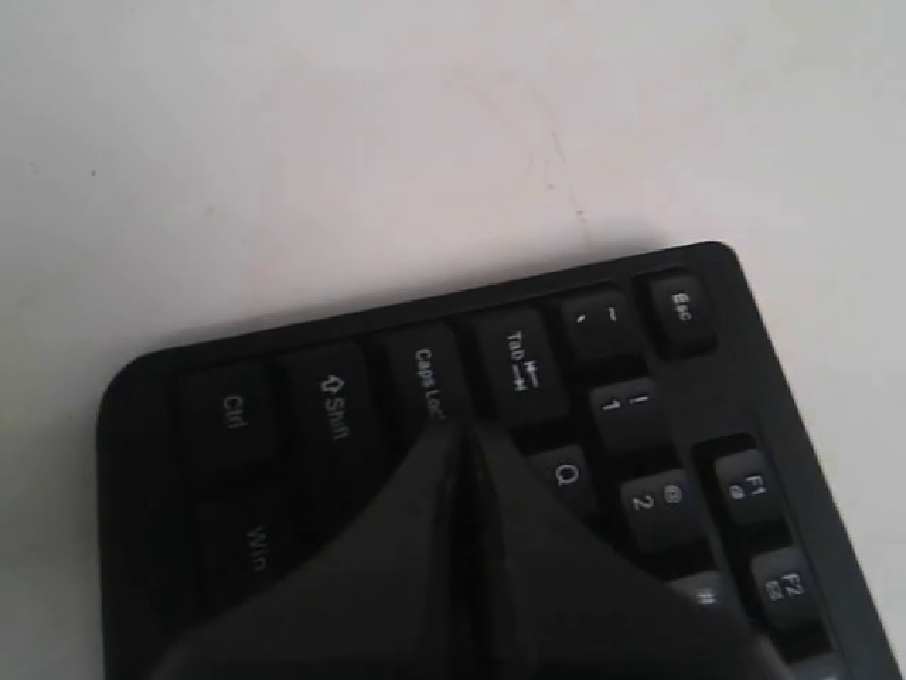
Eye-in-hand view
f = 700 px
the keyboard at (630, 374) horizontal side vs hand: right
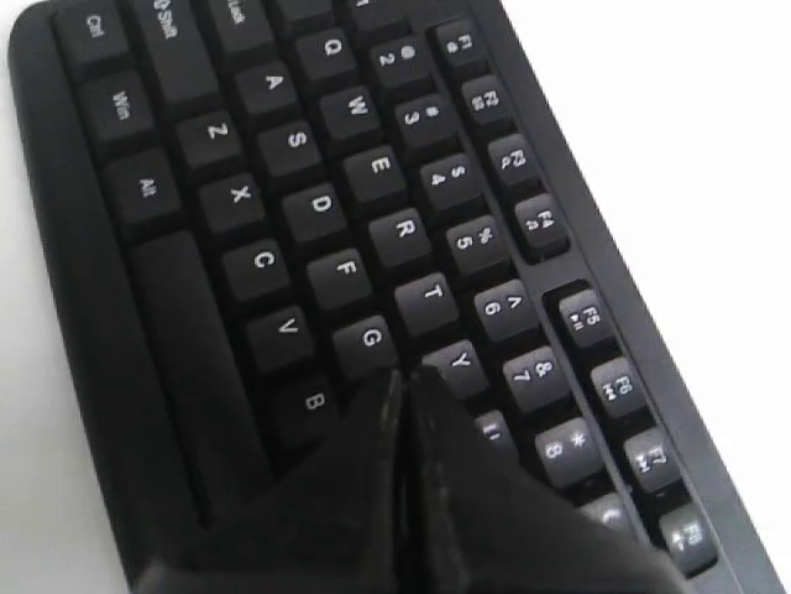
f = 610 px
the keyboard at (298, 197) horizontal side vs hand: left
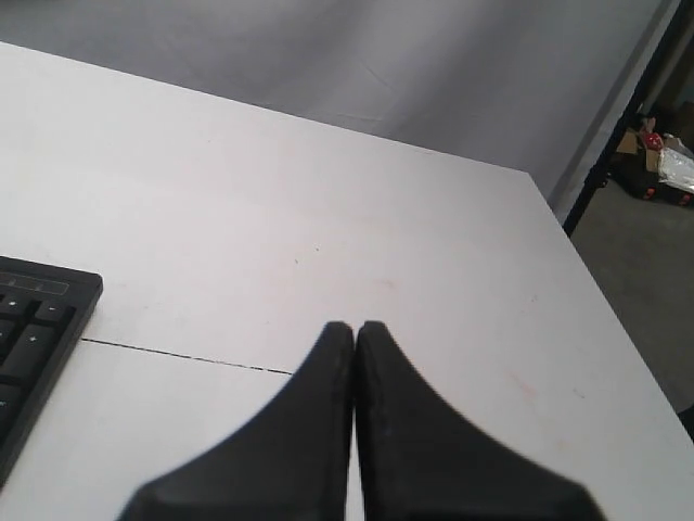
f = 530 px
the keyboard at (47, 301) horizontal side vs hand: left
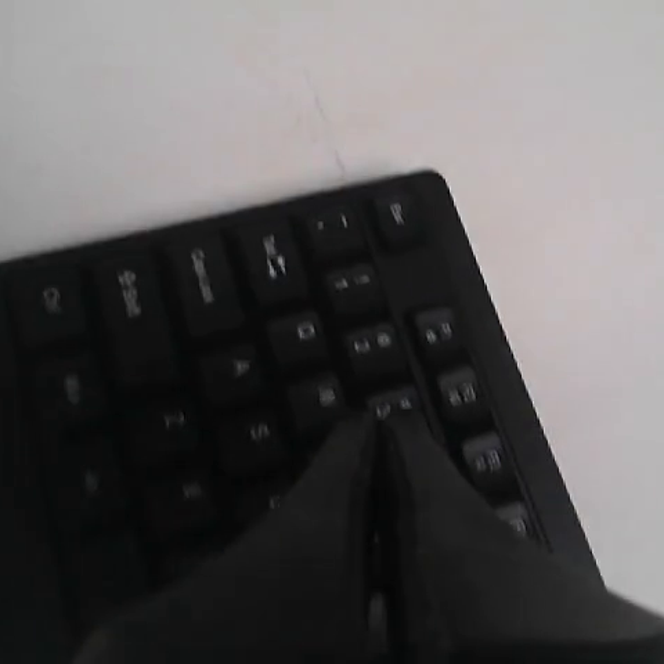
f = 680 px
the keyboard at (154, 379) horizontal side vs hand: left
